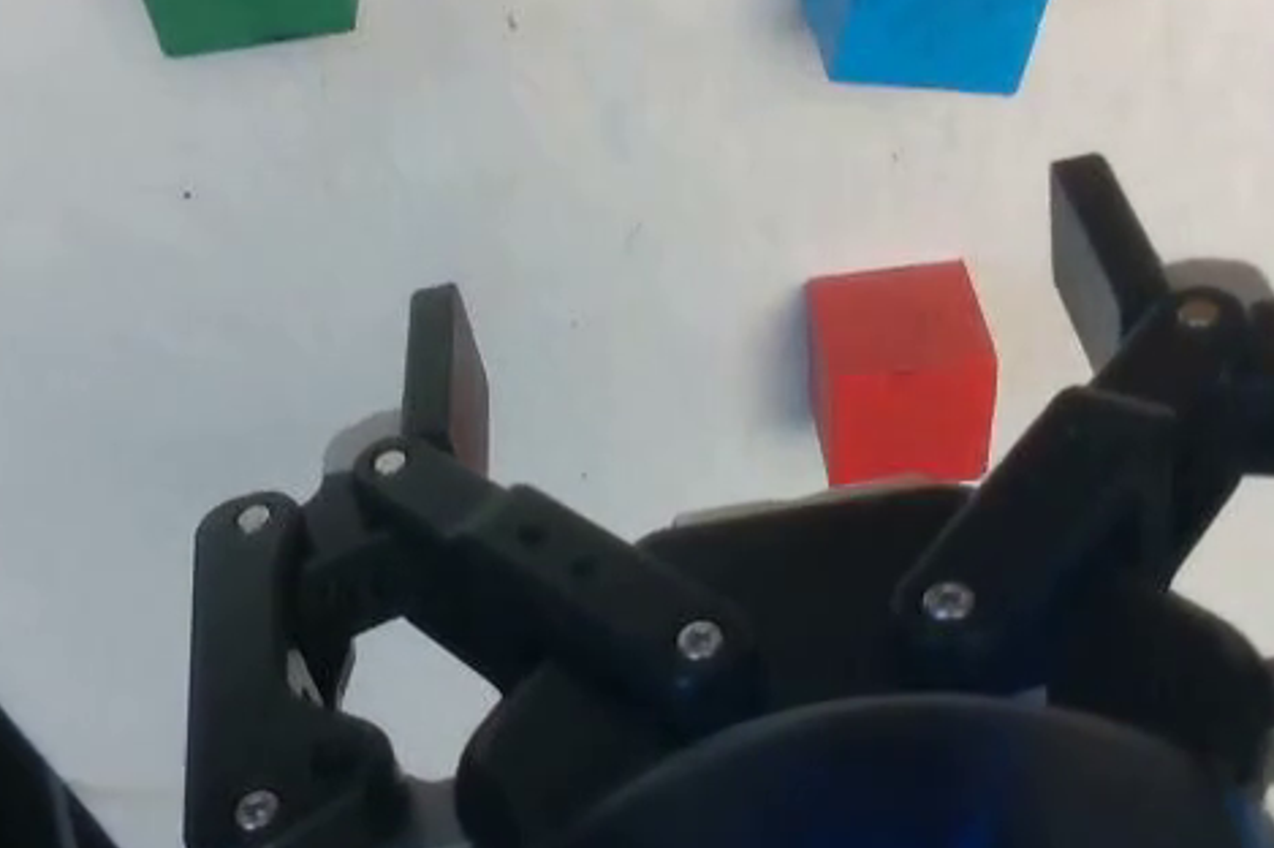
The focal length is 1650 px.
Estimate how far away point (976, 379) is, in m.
0.490
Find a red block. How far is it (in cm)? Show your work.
Location: (905, 368)
Endpoints: (814, 378), (996, 369)
Apparent size = √((996 - 814)² + (378 - 369)²) = 182 px
Real size ≈ 5.3 cm
Depth = focal length × real size / apparent size = 1650 × 5.3 / 182 = 48.0 cm
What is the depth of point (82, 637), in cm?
64.2
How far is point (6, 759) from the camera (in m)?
1.825
